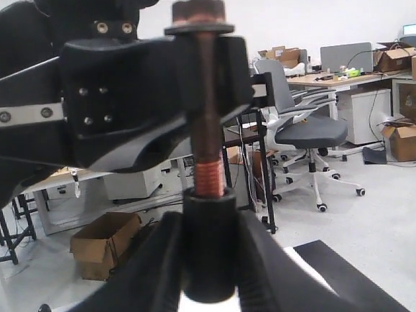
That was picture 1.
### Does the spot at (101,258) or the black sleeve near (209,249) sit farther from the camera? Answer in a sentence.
Looking at the spot at (101,258) and the black sleeve near (209,249), the one further back is the spot at (101,258).

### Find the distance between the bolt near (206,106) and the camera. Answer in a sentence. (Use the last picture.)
The camera is separated from the bolt near (206,106) by 10 cm.

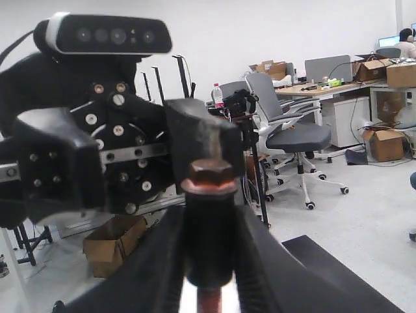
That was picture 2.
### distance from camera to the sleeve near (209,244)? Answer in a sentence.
Measured from the camera, the sleeve near (209,244) is 11 cm away.

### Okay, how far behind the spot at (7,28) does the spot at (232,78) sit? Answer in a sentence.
From the camera, the spot at (232,78) is more distant than the spot at (7,28) by 118 cm.

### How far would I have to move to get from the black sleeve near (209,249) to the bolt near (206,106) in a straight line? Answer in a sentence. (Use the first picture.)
Going straight from the black sleeve near (209,249) to the bolt near (206,106) covers 4 cm.

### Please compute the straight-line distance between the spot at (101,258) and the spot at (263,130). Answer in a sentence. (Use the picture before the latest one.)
A straight line from the spot at (101,258) to the spot at (263,130) would be 125 cm long.

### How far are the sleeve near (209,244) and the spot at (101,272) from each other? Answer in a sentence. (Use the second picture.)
The spot at (101,272) lies at a distance from the sleeve near (209,244) of about 218 cm.

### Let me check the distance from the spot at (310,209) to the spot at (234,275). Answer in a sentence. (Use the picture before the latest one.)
The distance from the spot at (310,209) to the spot at (234,275) is 252 cm.

